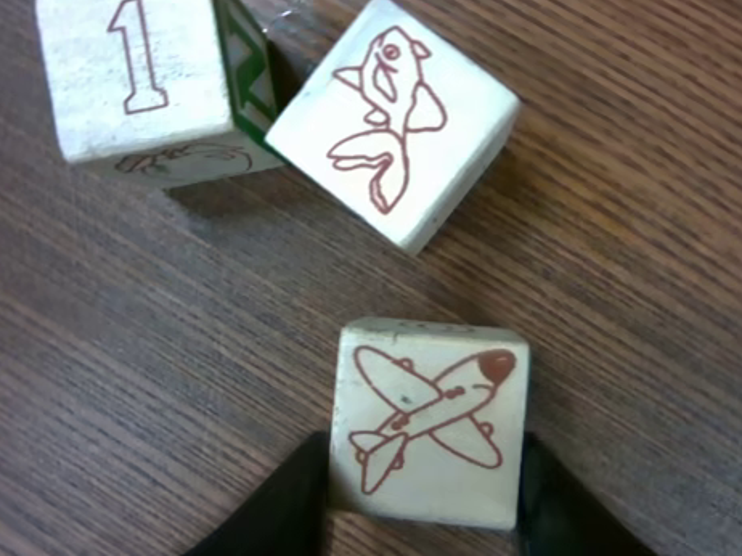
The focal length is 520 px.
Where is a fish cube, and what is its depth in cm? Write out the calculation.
Position in the image: (391, 129)
Edge pixels: (338, 199), (455, 50)
Apparent span = √((455 − 338)² + (199 − 50)²) = 189 px
Real span ≈ 3.0 cm
Distance = focal length × real span / apparent span = 520 × 3.0 / 189 = 8.3 cm
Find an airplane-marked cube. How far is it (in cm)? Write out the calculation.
Position in the image: (431, 376)
Edge pixels: (334, 414), (522, 431)
Apparent span = √((522 − 334)² + (431 − 414)²) = 189 px
Real span ≈ 3.0 cm
Distance = focal length × real span / apparent span = 520 × 3.0 / 189 = 8.3 cm
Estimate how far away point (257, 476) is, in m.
0.115
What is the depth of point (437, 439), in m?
0.082
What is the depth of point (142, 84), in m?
0.085
